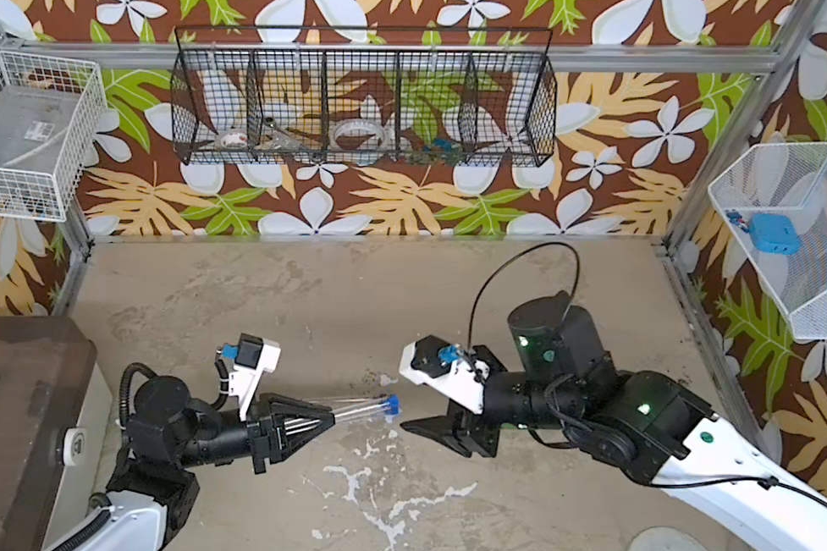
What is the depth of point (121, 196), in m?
1.19
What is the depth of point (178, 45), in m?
0.91
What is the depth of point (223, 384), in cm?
70.4
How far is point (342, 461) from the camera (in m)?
0.94
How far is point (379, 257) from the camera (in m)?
1.22
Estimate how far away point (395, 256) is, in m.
1.22
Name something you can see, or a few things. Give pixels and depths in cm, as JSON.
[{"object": "blue object in basket", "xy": [771, 233], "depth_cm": 87.1}, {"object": "white wire basket", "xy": [12, 134], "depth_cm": 87.2}, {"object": "black wire basket", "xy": [253, 96], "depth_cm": 98.8}]
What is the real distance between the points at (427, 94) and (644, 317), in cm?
55.6
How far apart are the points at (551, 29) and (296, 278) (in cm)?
59.3
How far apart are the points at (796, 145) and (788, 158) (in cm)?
2.4
